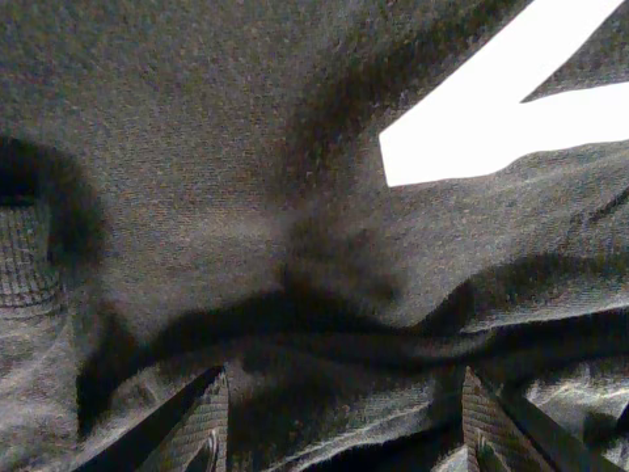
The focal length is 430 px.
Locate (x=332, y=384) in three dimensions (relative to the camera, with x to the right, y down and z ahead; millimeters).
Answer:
(4, 35, 101)

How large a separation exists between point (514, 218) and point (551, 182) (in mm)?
11

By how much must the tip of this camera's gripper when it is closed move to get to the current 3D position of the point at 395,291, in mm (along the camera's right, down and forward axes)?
(12, -21, 5)

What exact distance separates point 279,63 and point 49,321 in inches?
2.75

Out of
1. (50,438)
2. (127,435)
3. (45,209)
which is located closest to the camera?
(127,435)

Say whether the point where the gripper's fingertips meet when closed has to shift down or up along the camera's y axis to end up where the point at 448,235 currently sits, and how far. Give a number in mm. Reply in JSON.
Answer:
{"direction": "up", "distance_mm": 34}

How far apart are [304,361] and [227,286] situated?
0.085ft

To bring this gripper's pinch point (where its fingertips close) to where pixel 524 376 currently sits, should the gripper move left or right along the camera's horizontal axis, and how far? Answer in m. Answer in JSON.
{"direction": "right", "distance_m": 0.046}

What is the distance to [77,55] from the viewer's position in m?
0.073

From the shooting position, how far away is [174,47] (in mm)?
74

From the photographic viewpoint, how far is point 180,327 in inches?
4.22

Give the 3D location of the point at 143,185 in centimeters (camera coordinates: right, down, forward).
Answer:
(-3.4, -1.0, 8.7)

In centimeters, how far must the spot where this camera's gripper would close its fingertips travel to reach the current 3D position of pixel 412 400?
1.9

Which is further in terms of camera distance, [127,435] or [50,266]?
[50,266]

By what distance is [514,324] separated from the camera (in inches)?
4.15

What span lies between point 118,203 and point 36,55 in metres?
0.029

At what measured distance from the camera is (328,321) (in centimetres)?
10.6

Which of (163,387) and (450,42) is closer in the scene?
(450,42)

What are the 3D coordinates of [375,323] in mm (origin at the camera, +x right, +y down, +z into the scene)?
(15, 22, 105)

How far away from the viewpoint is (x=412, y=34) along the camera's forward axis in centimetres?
7.2

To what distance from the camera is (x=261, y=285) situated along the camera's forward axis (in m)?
0.102

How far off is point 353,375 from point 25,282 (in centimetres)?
7.1

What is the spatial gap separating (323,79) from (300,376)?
2.66 inches

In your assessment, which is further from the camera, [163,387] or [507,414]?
[163,387]

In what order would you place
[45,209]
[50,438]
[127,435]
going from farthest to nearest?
[50,438] → [45,209] → [127,435]

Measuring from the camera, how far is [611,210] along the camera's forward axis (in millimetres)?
92

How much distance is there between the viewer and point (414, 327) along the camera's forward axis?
0.348ft
